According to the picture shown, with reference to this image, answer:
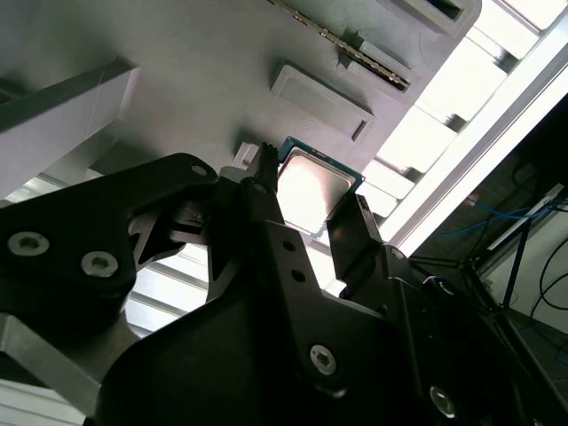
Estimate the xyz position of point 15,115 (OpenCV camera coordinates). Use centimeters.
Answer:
(-8.6, -3.1, 11.2)

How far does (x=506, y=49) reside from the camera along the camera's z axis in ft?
0.620

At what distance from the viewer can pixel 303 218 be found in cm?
15.9

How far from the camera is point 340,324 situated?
0.079m

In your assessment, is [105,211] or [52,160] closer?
[105,211]

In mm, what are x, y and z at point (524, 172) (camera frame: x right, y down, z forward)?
(802, -128, 1157)

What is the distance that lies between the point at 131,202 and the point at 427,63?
0.557 ft

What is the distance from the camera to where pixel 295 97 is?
187mm

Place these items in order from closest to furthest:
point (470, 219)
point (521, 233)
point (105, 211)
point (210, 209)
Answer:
point (105, 211), point (210, 209), point (521, 233), point (470, 219)

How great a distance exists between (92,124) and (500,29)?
8.47 inches

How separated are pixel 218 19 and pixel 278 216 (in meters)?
0.125

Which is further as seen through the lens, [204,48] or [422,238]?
[422,238]

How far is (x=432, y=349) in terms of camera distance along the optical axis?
80 mm

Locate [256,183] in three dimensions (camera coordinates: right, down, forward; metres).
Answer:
(-0.009, -0.009, 0.117)

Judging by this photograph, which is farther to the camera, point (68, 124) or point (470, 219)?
point (470, 219)

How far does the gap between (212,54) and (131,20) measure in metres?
0.043

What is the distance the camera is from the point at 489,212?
4.090ft

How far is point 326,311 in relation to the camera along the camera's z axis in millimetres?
77

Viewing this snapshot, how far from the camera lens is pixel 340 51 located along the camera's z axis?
0.601ft

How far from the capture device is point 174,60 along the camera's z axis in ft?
0.614

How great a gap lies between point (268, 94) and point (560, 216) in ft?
4.108

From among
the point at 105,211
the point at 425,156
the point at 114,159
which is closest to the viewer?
the point at 105,211

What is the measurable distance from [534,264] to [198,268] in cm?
131.9
